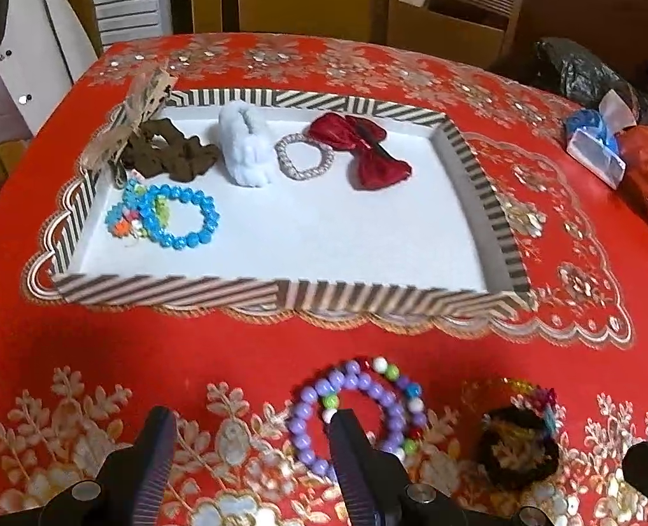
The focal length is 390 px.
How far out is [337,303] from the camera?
0.809 feet

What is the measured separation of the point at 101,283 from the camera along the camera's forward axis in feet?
0.69

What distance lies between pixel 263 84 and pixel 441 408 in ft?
1.31

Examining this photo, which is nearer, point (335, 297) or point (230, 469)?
point (230, 469)

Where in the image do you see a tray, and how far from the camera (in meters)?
(498, 222), 0.305 meters

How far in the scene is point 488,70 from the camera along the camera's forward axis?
0.95 m

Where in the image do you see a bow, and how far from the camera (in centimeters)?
(358, 152), 36.0 centimeters

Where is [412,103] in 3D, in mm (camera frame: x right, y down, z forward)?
(120, -206, 470)

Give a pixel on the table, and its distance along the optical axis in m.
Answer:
(65,355), 0.207 m

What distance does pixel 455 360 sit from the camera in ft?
0.84

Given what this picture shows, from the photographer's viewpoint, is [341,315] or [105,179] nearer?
[341,315]

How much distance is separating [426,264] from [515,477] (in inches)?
6.63

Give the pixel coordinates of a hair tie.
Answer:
(517, 451)

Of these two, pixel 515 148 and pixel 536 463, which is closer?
pixel 536 463

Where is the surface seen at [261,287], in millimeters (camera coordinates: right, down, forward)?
(-36, 14, 226)

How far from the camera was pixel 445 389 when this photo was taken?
0.792ft

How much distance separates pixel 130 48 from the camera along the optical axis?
500mm

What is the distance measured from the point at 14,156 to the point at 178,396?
132.7cm

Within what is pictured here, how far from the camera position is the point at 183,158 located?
30.2 cm

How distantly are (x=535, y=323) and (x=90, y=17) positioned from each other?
3.969ft

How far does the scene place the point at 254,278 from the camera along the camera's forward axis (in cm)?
21.9
